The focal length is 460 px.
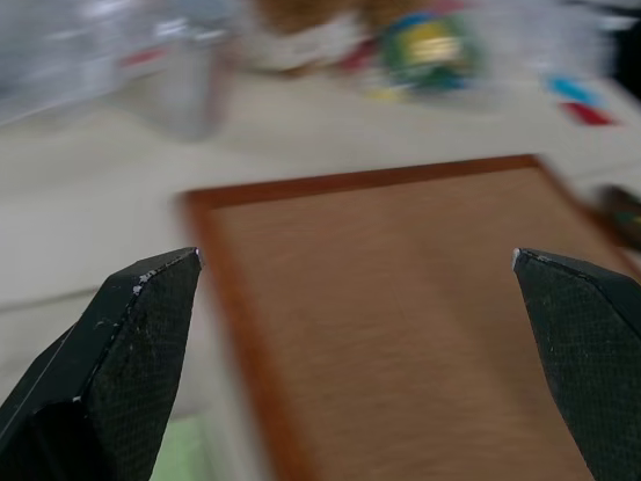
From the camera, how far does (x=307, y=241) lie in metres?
0.348

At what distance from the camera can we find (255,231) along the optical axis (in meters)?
0.340

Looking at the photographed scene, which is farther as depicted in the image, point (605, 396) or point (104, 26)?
point (104, 26)

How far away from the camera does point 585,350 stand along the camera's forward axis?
0.256 ft

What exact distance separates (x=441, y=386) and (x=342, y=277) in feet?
0.326

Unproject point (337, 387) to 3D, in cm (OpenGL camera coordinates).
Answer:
(1.1, -9.0, -28.2)

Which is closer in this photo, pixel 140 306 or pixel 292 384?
pixel 140 306

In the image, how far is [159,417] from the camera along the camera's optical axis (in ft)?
0.262

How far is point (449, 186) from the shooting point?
450 mm

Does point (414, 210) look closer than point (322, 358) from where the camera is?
No

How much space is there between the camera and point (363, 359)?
0.983ft

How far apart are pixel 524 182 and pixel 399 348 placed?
0.284 metres

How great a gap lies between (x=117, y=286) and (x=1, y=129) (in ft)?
1.093

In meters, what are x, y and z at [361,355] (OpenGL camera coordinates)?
(0.026, -0.075, -0.301)

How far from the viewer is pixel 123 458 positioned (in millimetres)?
66

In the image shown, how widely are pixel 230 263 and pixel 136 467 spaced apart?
0.819ft

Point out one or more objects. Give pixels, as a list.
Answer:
- small dark reddish-brown dish (635,221)

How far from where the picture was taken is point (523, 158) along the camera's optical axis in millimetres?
529
